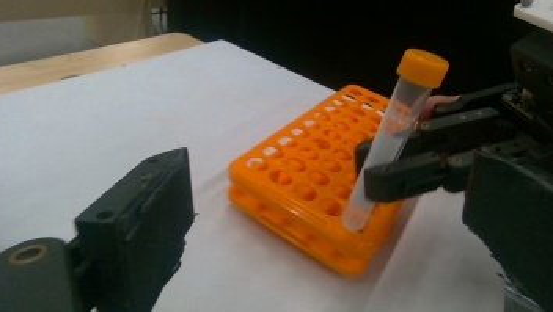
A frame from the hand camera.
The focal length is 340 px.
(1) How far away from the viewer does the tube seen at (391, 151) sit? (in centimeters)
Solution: Close to 17.6 cm.
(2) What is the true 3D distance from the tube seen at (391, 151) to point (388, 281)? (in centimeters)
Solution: 13.5 cm
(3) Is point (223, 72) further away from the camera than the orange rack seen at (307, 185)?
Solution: Yes.
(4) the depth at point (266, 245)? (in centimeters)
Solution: About 26.8 cm.
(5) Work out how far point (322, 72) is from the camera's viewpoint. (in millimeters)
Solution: It's 1218 mm away.
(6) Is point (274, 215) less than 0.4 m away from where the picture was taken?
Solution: Yes.
